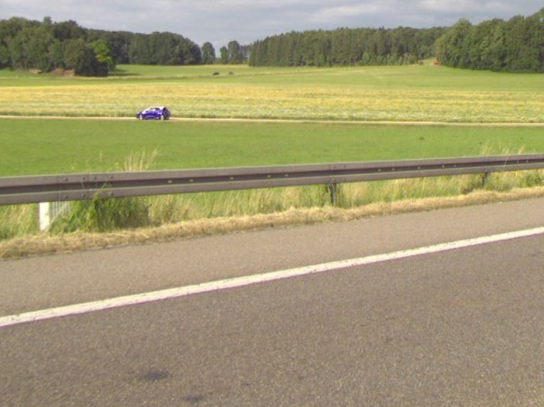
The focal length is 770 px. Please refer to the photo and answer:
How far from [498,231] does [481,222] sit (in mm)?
663

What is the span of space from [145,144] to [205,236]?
1801 inches

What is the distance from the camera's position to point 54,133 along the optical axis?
67860mm

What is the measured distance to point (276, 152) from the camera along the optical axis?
4774 centimetres

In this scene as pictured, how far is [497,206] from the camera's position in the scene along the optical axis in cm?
1271

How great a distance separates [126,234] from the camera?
9193 millimetres

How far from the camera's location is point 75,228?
934 centimetres

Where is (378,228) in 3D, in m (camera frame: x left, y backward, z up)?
(-1.39, -10.15, -0.31)

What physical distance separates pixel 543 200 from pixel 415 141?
45.1m

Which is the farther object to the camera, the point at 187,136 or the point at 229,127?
the point at 229,127

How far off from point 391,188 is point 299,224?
9460 millimetres

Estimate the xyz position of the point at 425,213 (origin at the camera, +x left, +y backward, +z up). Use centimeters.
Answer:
(-232, -1174, -13)

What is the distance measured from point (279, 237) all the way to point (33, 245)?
2.84m

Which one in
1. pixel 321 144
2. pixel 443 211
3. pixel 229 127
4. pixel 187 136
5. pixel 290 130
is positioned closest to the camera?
pixel 443 211

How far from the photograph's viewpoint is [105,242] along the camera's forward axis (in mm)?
8905

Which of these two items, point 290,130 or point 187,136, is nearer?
point 187,136

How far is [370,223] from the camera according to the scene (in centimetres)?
1070

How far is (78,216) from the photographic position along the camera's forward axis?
9.55 meters

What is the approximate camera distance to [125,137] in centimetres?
6160

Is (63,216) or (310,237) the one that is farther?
(63,216)

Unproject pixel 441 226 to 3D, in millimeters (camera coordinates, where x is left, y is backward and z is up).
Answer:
(-2258, -10360, -288)

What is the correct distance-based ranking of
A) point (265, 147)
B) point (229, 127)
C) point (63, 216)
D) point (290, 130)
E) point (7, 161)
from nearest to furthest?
point (63, 216) → point (7, 161) → point (265, 147) → point (290, 130) → point (229, 127)

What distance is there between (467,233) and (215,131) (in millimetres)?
62115
